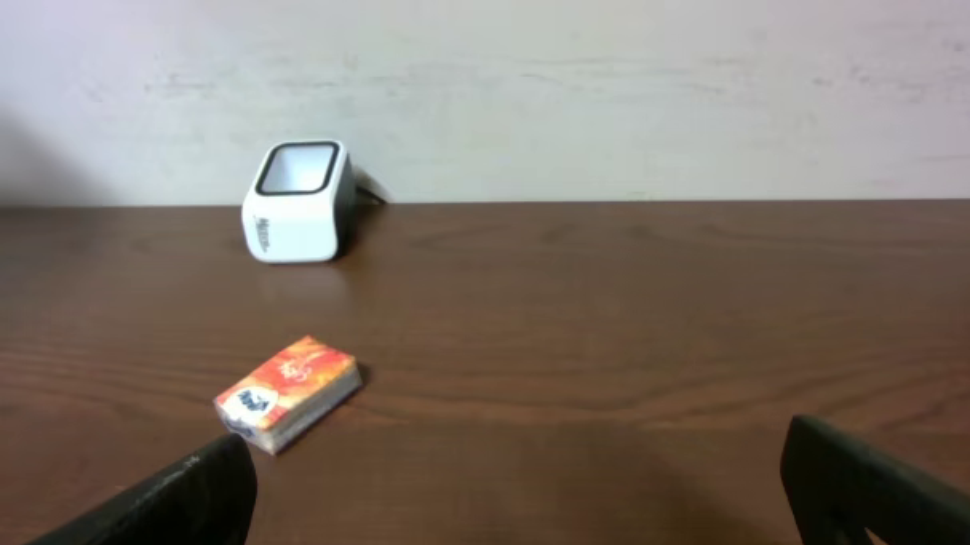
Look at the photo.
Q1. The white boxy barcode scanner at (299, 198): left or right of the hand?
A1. left

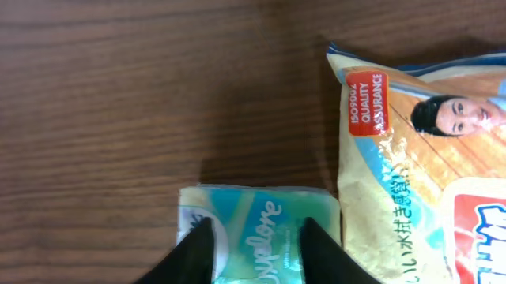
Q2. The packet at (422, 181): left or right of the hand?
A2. right

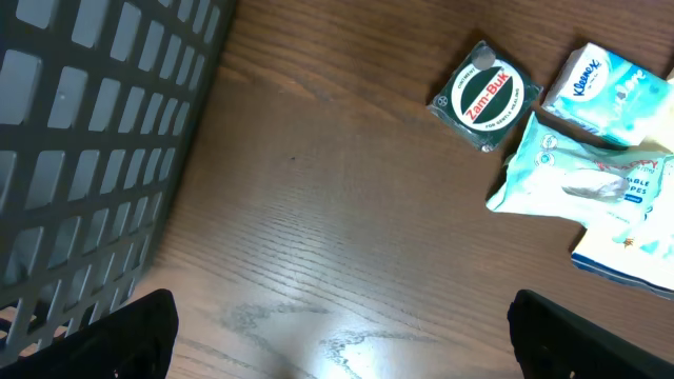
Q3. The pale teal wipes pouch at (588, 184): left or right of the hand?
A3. right

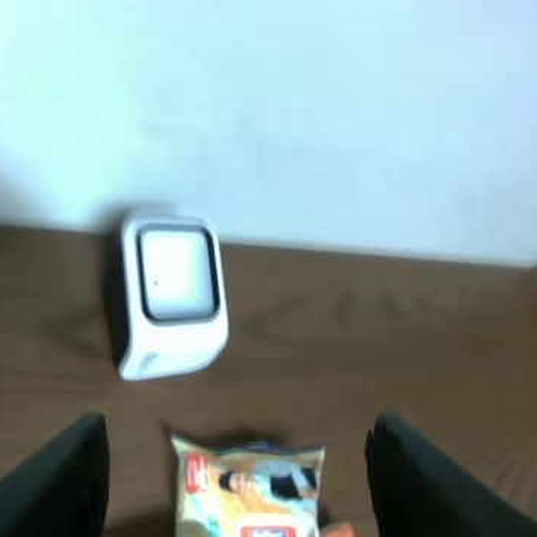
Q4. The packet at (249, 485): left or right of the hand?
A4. right

